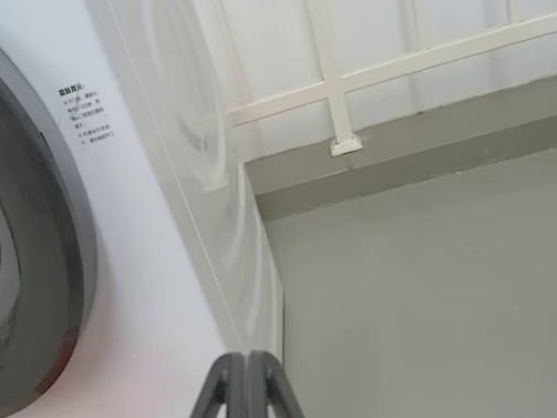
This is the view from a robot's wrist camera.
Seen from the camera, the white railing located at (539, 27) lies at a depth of 1.181m.
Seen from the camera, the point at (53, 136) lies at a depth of 0.414m.
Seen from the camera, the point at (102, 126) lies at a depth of 0.425m.
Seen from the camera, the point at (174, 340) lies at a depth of 0.509m.
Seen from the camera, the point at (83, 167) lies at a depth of 0.437m.
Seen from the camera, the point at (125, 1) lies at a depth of 0.475m.
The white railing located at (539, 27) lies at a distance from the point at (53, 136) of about 1.076m.
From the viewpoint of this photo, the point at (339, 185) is 1.195m away.
